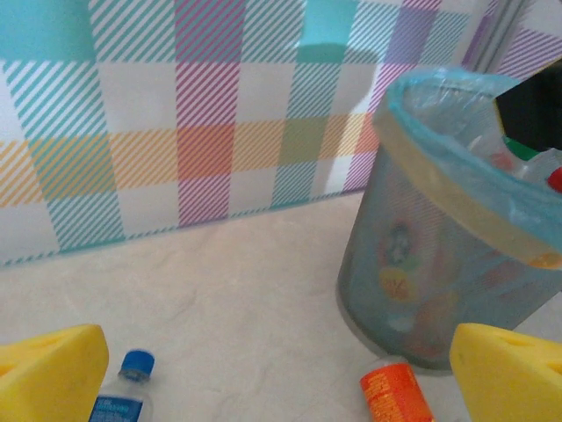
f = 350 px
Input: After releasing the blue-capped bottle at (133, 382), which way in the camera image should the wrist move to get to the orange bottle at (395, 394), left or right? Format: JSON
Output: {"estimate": "right"}
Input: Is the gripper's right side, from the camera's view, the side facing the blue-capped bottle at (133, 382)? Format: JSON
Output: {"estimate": "no"}
